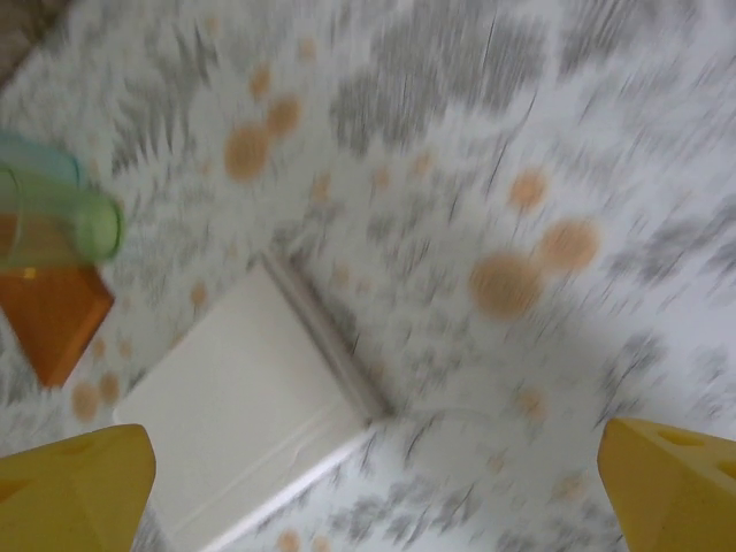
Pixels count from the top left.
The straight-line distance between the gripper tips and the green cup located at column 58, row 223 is 36 centimetres.
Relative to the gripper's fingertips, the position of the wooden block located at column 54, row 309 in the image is higher.
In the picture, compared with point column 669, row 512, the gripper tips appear higher.
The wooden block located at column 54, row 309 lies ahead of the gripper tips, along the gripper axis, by 30 centimetres.
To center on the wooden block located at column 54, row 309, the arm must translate left.
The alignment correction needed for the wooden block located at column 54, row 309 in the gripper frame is 30 centimetres left and 14 centimetres down.
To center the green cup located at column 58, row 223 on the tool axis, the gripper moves 24 centimetres left and 4 centimetres down.
